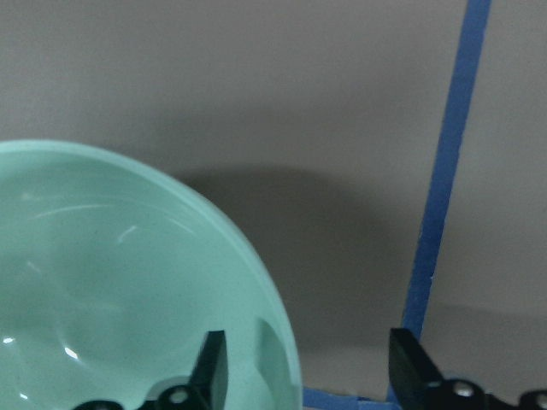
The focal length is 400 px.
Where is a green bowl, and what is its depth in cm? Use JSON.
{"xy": [122, 265], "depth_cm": 17.3}
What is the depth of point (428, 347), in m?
0.181
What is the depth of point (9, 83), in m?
0.179
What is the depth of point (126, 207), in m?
0.169
